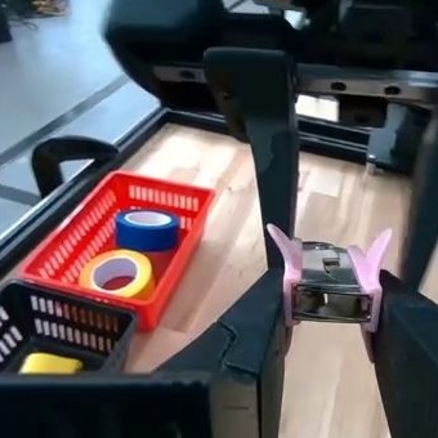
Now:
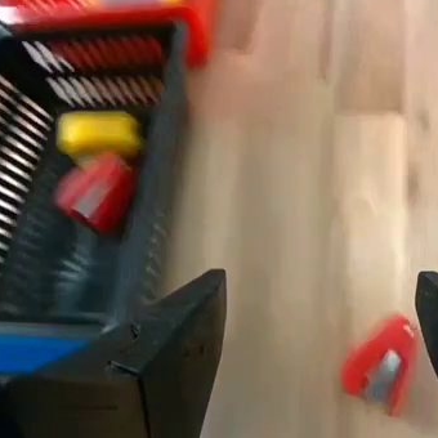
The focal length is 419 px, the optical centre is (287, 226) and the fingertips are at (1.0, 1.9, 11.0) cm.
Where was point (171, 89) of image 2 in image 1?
[122, 343]
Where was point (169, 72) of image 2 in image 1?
[123, 336]
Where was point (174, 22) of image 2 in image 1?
[132, 314]
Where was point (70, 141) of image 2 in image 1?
[27, 371]
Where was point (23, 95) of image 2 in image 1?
[12, 326]
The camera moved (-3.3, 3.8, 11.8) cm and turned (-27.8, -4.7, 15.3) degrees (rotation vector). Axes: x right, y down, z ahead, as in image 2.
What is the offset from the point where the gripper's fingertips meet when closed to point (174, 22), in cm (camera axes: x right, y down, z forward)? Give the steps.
Same point in image 1: (132, 314)
Lens distortion: small
With the camera's turn undone = (132, 314) rotated by (27.8, 4.7, -15.3) degrees = (171, 142)
Shift in y = 142 - 22 = 120 px
Pixels from centre = 142 - 226 = -84 px
Depth = (focal length × move down - pixels from centre × move ahead) / shift = (419 × 3.8 - (-84) × 11.8) / 120 = (1592.2 - (-991.2)) / 120 = 2583.4 / 120 = 21.5 cm
Right of the camera ≈ -5.9 cm
Down from the camera ≈ -10.6 cm
Offset = (right, down, depth) - fingertips = (-5.9, -10.6, 21.5) - (1.0, 1.9, 11.0) = (-6.9, -12.5, 10.5) cm
Is that point where the fingertips would close? no
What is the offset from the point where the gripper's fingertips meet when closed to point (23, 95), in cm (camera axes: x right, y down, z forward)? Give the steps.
Same point in image 1: (12, 326)
Lens distortion: small
With the camera's turn undone = (12, 326) rotated by (27.8, 4.7, -15.3) degrees = (73, 182)
Shift in y = 182 - 95 = 87 px
Pixels from centre = 182 - 226 = -44 px
Depth = (focal length × move down - pixels from centre × move ahead) / shift = (419 × 3.8 - (-44) × 11.8) / 87 = (1592.2 - (-519.2)) / 87 = 2111.4 / 87 = 24.3 cm
Right of the camera ≈ -15.5 cm
Down from the camera ≈ -7.7 cm
Offset = (right, down, depth) - fingertips = (-15.5, -7.7, 24.3) - (1.0, 1.9, 11.0) = (-16.5, -9.6, 13.3) cm
Is that point where the fingertips would close? no
